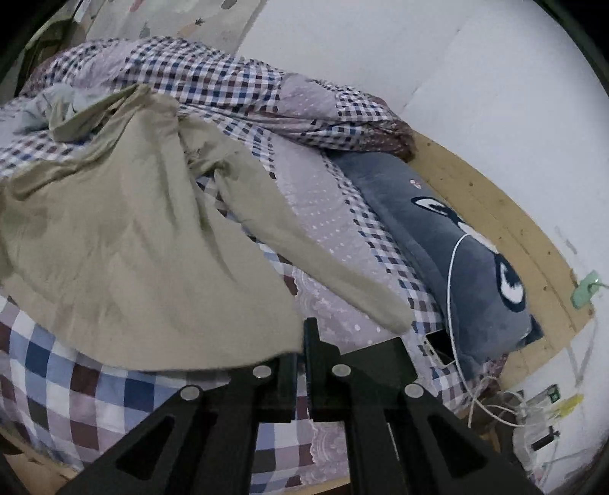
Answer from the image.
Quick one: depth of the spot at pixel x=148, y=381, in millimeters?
The camera is 141 millimeters from the spot at pixel x=148, y=381.
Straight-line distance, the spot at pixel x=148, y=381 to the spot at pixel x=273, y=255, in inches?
Best guess: 8.6 inches.
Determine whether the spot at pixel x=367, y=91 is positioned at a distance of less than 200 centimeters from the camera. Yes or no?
yes
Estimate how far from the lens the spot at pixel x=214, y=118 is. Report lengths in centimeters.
It's about 61.7 centimeters away.
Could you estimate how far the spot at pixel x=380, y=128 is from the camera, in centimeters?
Estimated at 85.0 centimeters.
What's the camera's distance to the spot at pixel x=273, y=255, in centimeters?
Depth: 31.1 centimeters.
